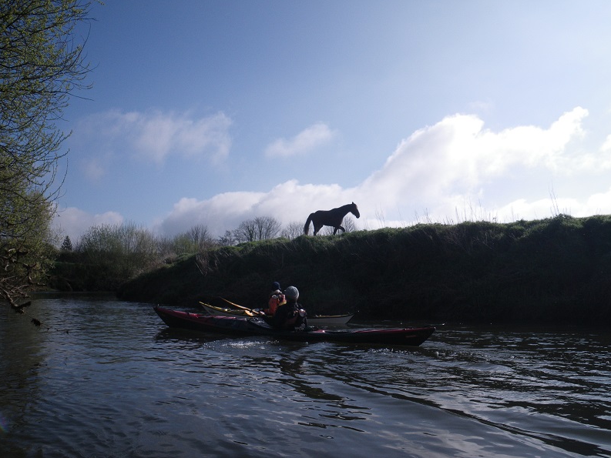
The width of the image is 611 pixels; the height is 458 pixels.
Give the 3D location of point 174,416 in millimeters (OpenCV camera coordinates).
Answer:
(-1459, 2094, 5308)

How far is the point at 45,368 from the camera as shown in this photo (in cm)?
785

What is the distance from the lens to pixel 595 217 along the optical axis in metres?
16.0

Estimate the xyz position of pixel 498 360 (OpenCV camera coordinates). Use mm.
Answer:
(3338, 2274, 8222)

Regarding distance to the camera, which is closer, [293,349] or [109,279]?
[293,349]

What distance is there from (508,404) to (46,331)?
11429mm

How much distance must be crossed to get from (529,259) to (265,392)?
12.2m

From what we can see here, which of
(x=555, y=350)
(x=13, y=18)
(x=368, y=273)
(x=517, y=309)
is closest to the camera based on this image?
(x=13, y=18)

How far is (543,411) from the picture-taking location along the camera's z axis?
17.6 ft

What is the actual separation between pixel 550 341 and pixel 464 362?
3266 millimetres

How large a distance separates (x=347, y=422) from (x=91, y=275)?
35.8 m

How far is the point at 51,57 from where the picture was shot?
7040 mm

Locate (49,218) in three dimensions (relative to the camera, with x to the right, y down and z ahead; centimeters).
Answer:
(-559, -24, 1042)

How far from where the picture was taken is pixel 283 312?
11.2 metres

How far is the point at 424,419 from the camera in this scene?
5212mm

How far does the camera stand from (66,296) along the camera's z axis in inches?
1169

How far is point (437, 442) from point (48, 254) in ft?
69.7

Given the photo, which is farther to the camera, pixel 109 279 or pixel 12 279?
pixel 109 279

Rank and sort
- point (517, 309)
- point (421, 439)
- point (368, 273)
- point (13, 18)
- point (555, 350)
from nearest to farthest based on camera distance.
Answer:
point (421, 439) → point (13, 18) → point (555, 350) → point (517, 309) → point (368, 273)

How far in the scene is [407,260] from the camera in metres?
18.1

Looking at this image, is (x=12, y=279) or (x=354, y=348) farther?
(x=354, y=348)

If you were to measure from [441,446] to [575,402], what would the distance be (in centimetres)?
229

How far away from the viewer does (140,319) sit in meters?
16.5
